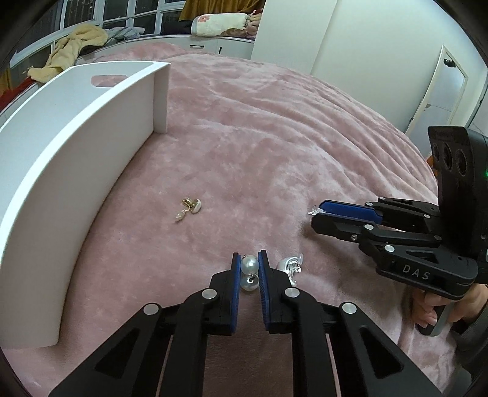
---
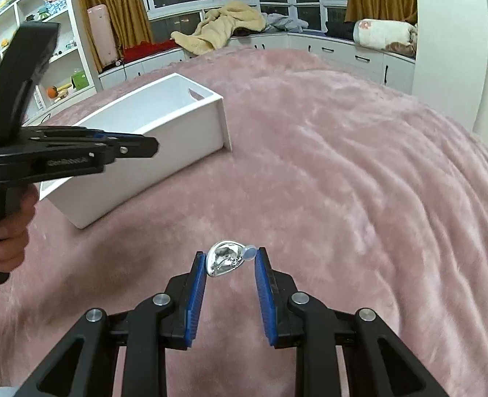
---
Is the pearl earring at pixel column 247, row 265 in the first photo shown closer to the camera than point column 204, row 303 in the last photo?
yes
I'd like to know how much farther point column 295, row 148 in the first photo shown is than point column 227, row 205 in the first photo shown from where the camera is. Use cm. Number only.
6.4
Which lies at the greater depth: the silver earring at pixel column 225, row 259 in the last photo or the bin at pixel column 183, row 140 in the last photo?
bin
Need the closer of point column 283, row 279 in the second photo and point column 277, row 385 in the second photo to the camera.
point column 283, row 279 in the second photo
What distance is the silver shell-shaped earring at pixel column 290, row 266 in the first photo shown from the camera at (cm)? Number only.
14.4
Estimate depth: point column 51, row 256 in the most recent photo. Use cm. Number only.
24.5
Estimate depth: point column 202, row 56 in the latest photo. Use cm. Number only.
104.8
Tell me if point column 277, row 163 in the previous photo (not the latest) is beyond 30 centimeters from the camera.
no
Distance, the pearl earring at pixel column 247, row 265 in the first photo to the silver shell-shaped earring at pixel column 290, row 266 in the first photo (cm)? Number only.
4.0
